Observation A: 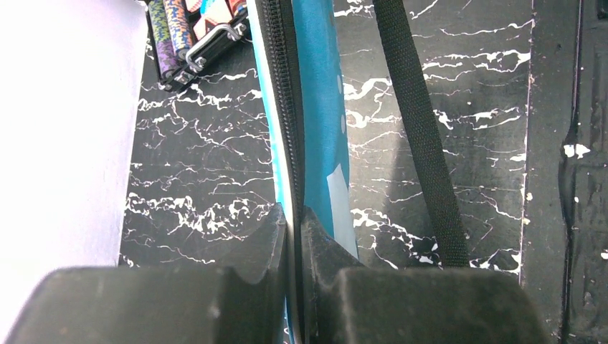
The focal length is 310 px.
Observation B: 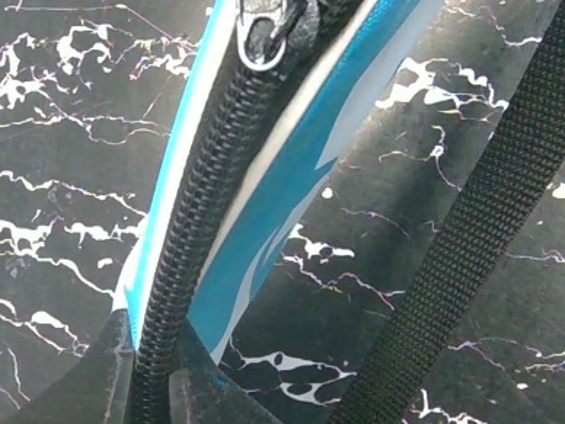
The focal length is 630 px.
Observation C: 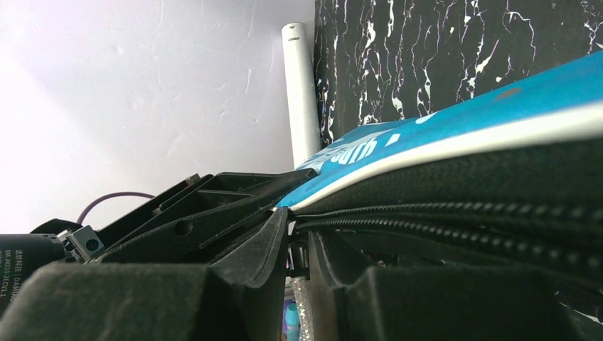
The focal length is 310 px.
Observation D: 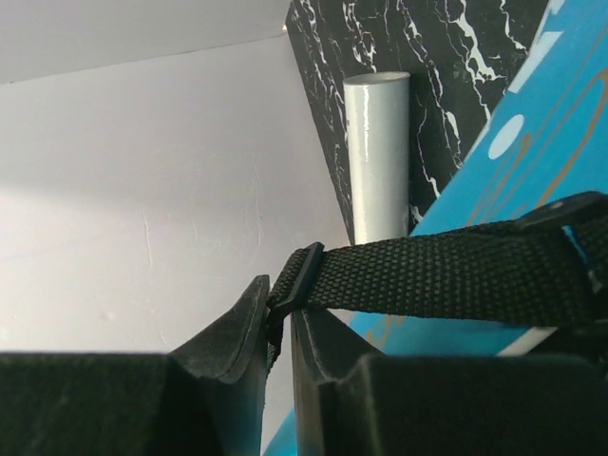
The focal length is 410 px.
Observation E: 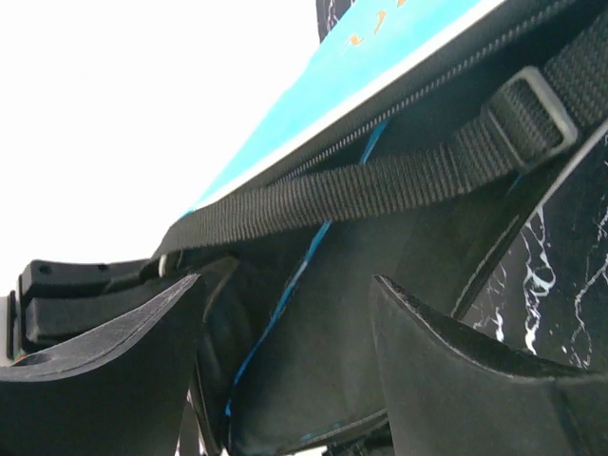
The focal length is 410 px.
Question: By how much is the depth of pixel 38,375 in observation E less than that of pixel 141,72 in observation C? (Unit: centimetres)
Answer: 59.1

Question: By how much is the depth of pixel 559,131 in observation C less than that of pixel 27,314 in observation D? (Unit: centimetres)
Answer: 55.9

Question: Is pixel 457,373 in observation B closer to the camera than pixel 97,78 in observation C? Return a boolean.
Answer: True

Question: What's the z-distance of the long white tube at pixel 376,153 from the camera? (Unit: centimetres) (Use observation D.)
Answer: 42.0

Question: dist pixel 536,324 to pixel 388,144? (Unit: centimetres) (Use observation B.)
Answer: 11.1

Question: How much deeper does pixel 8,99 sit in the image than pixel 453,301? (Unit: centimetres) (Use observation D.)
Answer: 54.6

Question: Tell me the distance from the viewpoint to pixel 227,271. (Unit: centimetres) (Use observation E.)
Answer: 27.0

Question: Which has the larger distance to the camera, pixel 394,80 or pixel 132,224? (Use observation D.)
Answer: pixel 132,224

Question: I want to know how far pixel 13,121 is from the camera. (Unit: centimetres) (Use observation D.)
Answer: 66.0

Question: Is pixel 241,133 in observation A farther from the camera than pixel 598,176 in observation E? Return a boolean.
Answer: True

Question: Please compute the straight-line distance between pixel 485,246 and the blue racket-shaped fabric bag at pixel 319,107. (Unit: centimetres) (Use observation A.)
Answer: 28.2

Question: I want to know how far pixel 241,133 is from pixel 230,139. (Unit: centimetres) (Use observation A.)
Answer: 2.3

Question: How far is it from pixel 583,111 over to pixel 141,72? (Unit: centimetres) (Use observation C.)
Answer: 74.1

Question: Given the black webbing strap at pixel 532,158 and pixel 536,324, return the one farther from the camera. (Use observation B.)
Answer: pixel 536,324

